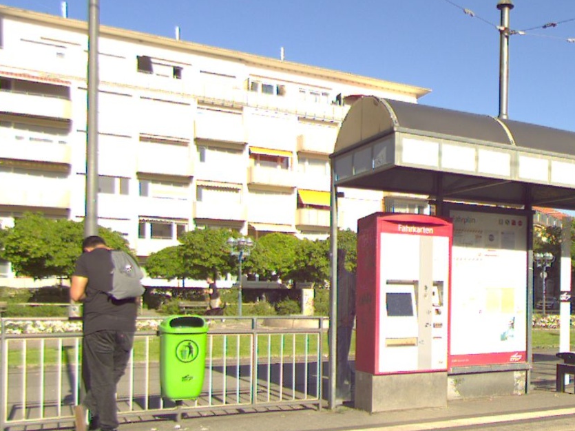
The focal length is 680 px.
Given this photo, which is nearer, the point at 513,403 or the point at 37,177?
the point at 513,403

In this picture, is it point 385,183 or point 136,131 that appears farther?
point 136,131

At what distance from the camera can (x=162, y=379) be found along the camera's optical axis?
6.12 meters

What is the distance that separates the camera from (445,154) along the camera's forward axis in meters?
6.11

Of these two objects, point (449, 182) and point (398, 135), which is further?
point (449, 182)

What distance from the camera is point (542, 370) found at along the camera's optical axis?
977 centimetres

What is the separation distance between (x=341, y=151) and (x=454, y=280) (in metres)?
2.00

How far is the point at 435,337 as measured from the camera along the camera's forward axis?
679 cm

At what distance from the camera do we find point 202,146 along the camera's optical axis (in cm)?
5233

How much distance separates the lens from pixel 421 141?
600 cm

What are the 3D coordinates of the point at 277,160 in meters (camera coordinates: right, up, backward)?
(-0.54, 4.12, -54.96)

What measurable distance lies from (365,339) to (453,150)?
196cm

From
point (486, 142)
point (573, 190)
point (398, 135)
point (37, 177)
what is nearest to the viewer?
point (398, 135)

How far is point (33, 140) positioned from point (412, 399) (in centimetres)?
4396

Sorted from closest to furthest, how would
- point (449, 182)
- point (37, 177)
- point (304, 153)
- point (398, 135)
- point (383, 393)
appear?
point (398, 135) → point (383, 393) → point (449, 182) → point (37, 177) → point (304, 153)

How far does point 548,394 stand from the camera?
7.15m

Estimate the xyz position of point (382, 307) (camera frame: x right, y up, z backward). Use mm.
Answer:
(956, -885, -6748)

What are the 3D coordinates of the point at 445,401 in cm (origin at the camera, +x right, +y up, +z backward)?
(168, -191, -698)

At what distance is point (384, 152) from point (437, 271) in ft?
5.28

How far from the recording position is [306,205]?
174 feet

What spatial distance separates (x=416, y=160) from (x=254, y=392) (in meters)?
3.61

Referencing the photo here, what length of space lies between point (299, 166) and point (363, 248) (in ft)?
160

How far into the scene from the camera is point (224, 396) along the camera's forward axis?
7.66m
